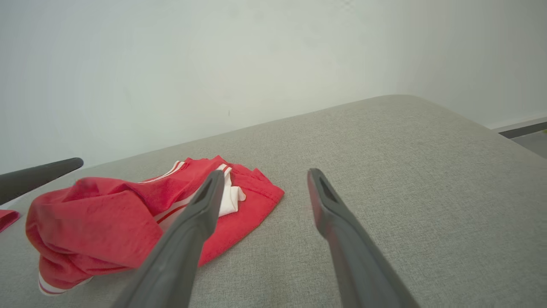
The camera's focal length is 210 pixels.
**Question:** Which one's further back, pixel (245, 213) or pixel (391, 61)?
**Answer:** Pixel (391, 61).

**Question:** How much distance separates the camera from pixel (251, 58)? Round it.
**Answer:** 57 centimeters.

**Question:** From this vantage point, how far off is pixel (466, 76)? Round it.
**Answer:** 59 centimeters.

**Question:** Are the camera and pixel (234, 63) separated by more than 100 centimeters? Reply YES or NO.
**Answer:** NO.

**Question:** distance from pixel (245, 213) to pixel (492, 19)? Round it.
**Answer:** 80 centimeters.

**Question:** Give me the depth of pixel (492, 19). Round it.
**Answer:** 51 centimeters.

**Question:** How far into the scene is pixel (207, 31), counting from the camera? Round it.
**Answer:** 54 centimeters.

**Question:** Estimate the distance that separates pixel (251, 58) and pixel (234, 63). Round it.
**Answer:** 5 centimeters.

